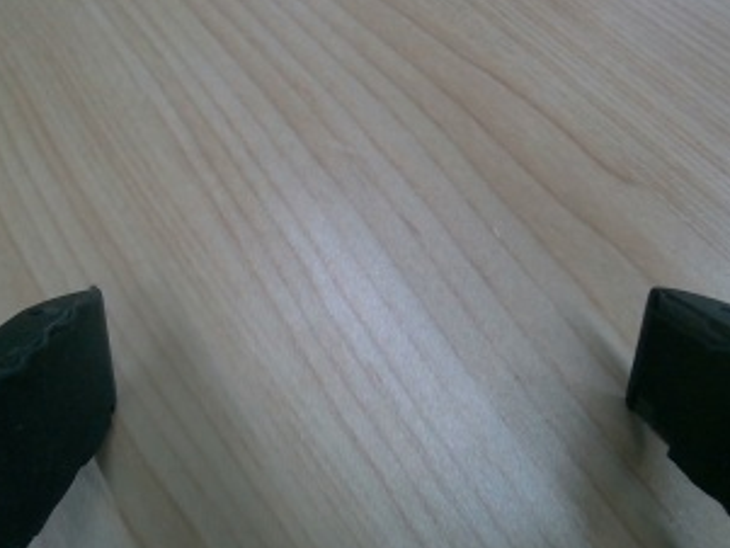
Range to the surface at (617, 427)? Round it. Its depth is about 4 inches.
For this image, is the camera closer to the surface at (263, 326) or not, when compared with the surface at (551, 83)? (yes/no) yes
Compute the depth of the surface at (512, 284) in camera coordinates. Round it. It's 4 inches away.
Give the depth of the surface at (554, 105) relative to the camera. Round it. Depth: 5 inches.
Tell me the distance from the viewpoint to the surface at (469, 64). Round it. 5 inches from the camera.
